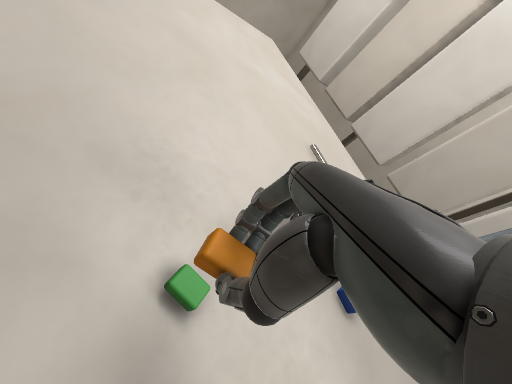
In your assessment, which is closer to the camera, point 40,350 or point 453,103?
point 40,350

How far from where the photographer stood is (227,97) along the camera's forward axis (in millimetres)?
625

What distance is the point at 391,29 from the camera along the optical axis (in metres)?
1.191

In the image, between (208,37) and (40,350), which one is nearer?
(40,350)

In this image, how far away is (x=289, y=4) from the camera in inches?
110.95

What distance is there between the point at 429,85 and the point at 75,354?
5.194 ft

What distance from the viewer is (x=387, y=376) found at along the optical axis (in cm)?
42.4

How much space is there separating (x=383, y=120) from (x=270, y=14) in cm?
262.4

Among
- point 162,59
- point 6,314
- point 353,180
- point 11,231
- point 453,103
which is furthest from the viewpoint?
point 453,103

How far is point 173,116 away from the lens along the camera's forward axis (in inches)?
17.54

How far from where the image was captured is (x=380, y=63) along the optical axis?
4.072 feet

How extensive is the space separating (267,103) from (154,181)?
0.582 meters

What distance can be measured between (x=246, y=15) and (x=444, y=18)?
2483mm

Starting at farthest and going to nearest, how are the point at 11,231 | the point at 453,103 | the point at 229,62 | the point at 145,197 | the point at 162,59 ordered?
1. the point at 453,103
2. the point at 229,62
3. the point at 162,59
4. the point at 145,197
5. the point at 11,231

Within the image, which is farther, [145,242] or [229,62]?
[229,62]

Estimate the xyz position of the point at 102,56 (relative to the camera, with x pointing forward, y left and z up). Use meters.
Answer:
(0.414, 0.309, 0.273)

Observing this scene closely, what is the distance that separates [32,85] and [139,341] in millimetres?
389

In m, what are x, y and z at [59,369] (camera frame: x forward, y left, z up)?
(0.189, 0.180, -0.163)

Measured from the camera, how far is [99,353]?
20.8cm

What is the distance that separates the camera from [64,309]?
20.9cm

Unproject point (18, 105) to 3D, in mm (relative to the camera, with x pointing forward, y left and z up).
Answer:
(280, 323, 118)

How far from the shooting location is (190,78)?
560 mm

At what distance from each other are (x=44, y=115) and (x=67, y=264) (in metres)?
0.220
